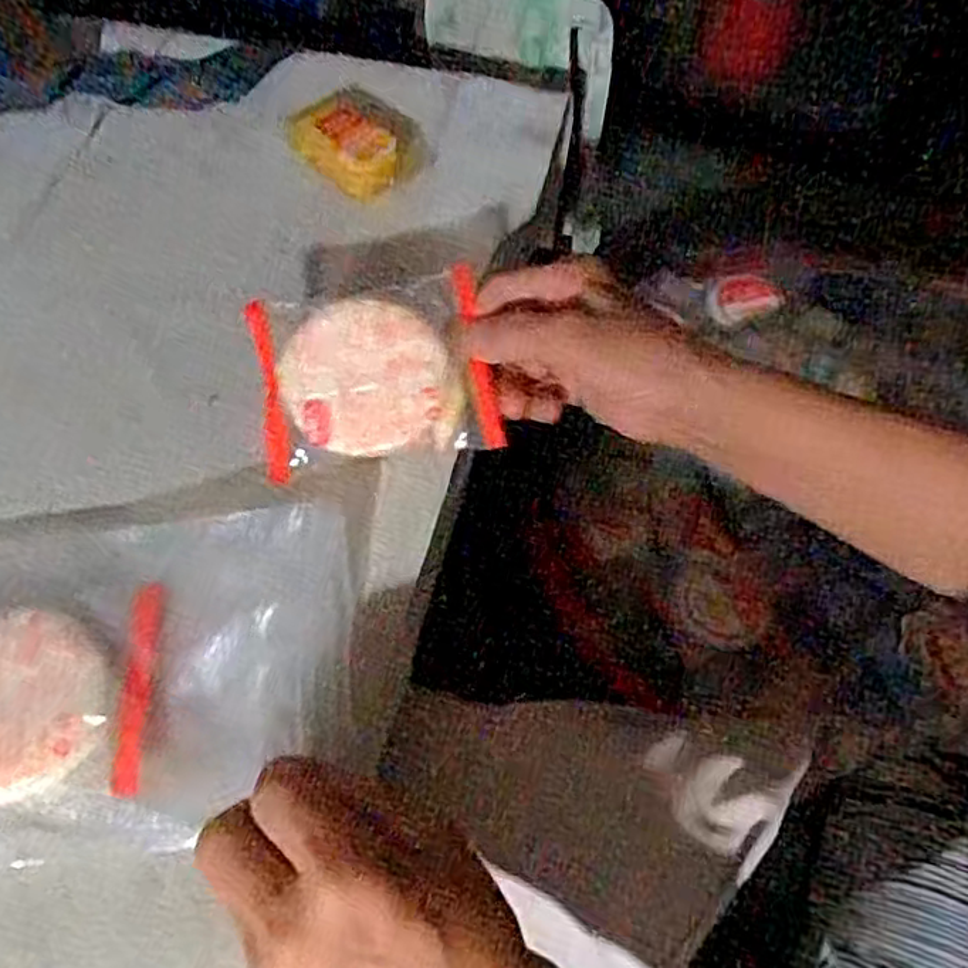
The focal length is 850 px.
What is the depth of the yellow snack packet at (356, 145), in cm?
51.9
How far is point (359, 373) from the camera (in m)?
0.39
